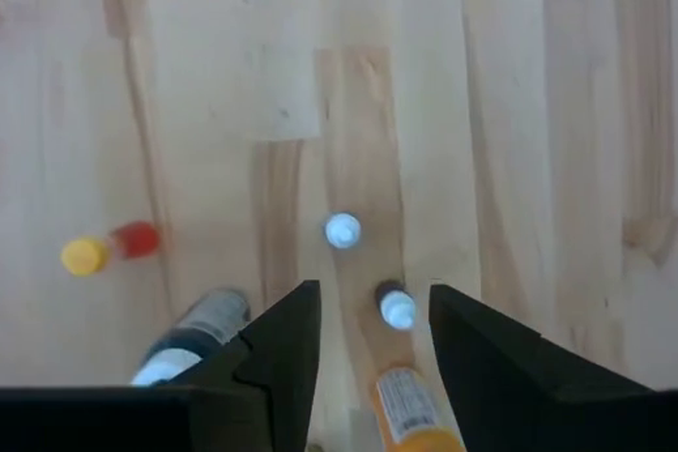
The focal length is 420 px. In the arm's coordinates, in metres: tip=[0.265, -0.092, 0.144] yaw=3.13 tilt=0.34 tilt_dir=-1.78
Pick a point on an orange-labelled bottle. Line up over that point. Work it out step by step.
Orange-labelled bottle: pixel (409, 412)
Where the gripper would land: (339, 255)
Gap right in the image ≈ 0.031 m
Gap up in the image ≈ -0.074 m
Image right, in the arm's axes = (cos(yaw), sin(yaw)) = (cos(3.13), sin(3.13)) = (-1.000, 0.012)
Image up, in the arm's axes = (-sin(yaw), cos(yaw)) = (-0.012, -1.000)
Move = gap right × image right + gap up × image up = 0.031 × (-1.000, 0.012) + (-0.074) × (-0.012, -1.000) = (-0.030, 0.074) m
Target = tip + move = (0.265, -0.092) + (-0.030, 0.074) = (0.235, -0.018) m
Length of the move = √((-0.030)² + 0.074²) = 0.080 m
Already lined up (within 0.02 m)? 0.080 ≥ 0.02, so no
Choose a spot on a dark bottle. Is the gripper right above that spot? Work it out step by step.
Dark bottle: pixel (195, 329)
Where the gripper would land: (339, 255)
Gap right in the image ≈ -0.068 m
Gap up in the image ≈ -0.028 m
Image right, in the arm's axes = (cos(yaw), sin(yaw)) = (cos(3.13), sin(3.13)) = (-1.000, 0.012)
Image up, in the arm's axes = (-sin(yaw), cos(yaw)) = (-0.012, -1.000)
Move = gap right × image right + gap up × image up = -0.068 × (-1.000, 0.012) + (-0.028) × (-0.012, -1.000) = (0.068, 0.027) m
Target = tip + move = (0.265, -0.092) + (0.068, 0.027) = (0.333, -0.065) m
Length of the move = √(0.068² + 0.027²) = 0.073 m
Lined up (within 0.02 m)? 0.073 ≥ 0.02, so no
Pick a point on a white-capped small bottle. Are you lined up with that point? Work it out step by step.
White-capped small bottle: pixel (397, 308)
Where the gripper would land: (339, 255)
Gap right in the image ≈ 0.026 m
Gap up in the image ≈ -0.025 m
Image right, in the arm's axes = (cos(yaw), sin(yaw)) = (cos(3.13), sin(3.13)) = (-1.000, 0.012)
Image up, in the arm's axes = (-sin(yaw), cos(yaw)) = (-0.012, -1.000)
Move = gap right × image right + gap up × image up = 0.026 × (-1.000, 0.012) + (-0.025) × (-0.012, -1.000) = (-0.026, 0.025) m
Target = tip + move = (0.265, -0.092) + (-0.026, 0.025) = (0.239, -0.067) m
Length of the move = √((-0.026)² + 0.025²) = 0.036 m
Lined up (within 0.02 m)? 0.036 ≥ 0.02, so no
